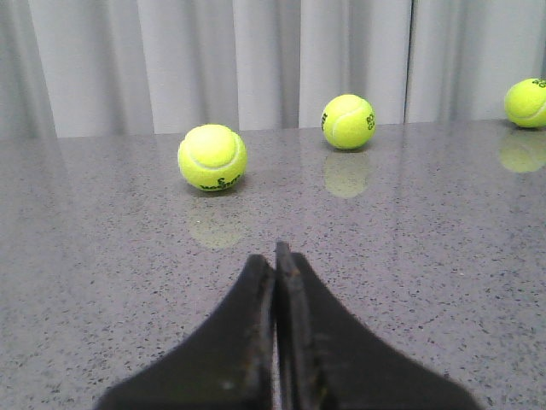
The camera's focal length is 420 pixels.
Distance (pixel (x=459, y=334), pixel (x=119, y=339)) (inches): 7.3
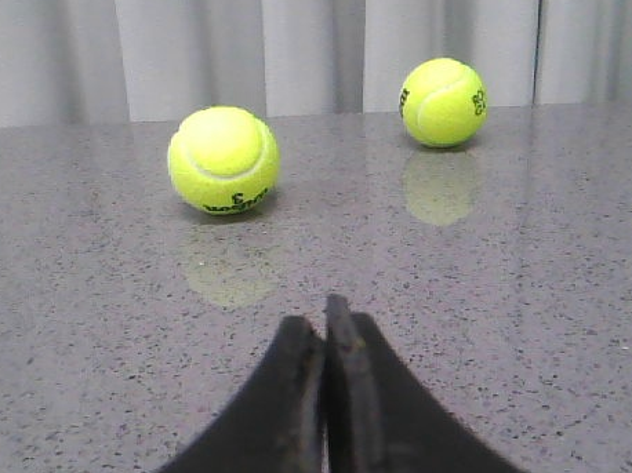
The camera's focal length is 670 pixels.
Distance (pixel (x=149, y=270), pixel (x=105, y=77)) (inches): 14.1
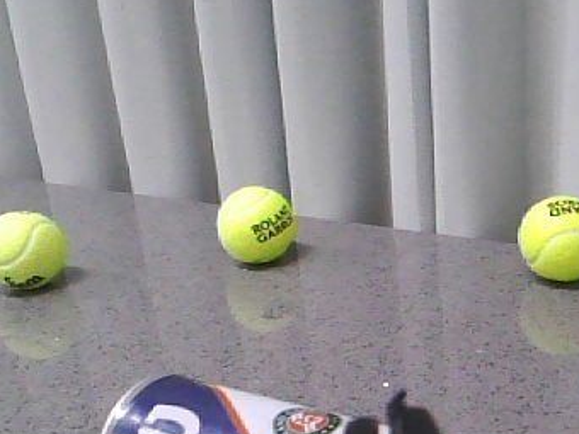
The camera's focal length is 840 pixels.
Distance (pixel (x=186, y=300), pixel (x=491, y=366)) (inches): 10.5
